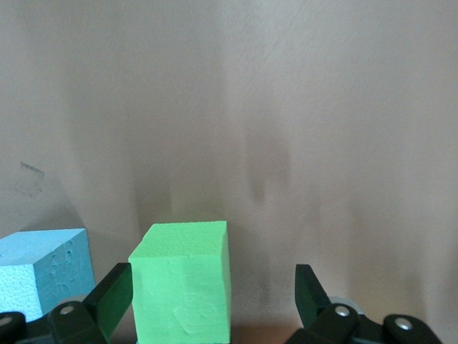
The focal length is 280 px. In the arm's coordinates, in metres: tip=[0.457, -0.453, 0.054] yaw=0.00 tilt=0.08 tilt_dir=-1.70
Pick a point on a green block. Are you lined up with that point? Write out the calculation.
Green block: pixel (182, 283)
Spot straight below the gripper: (214, 277)
Gap right in the picture ≈ -0.019 m
Gap up in the picture ≈ -0.003 m
Picture right, in the arm's axes = (cos(yaw), sin(yaw)) = (cos(0.00), sin(0.00)) = (1.000, 0.000)
Picture up, in the arm's axes = (-sin(yaw), cos(yaw)) = (0.000, 1.000)
Move = gap right · picture right + gap up · picture up = -0.019 · (1.000, 0.000) + (-0.003) · (0.000, 1.000) = (-0.019, -0.003) m
Goal = tip + move = (0.457, -0.453) + (-0.019, -0.003) = (0.438, -0.456) m
Distance to move = √((-0.019)² + (-0.003)²) = 0.019 m
Lined up (within 0.02 m)? 0.019 < 0.02, so yes
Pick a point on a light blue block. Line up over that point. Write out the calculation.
Light blue block: pixel (42, 269)
Spot straight below the gripper: (214, 277)
Gap right in the picture ≈ -0.112 m
Gap up in the picture ≈ 0.002 m
Picture right, in the arm's axes = (cos(yaw), sin(yaw)) = (cos(0.00), sin(0.00)) = (1.000, 0.000)
Picture up, in the arm's axes = (-sin(yaw), cos(yaw)) = (0.000, 1.000)
Move = gap right · picture right + gap up · picture up = -0.112 · (1.000, 0.000) + 0.002 · (0.000, 1.000) = (-0.112, 0.002) m
Goal = tip + move = (0.457, -0.453) + (-0.112, 0.002) = (0.345, -0.451) m
Distance to move = √((-0.112)² + 0.002²) = 0.112 m
Already lined up (within 0.02 m)? 0.112 ≥ 0.02, so no
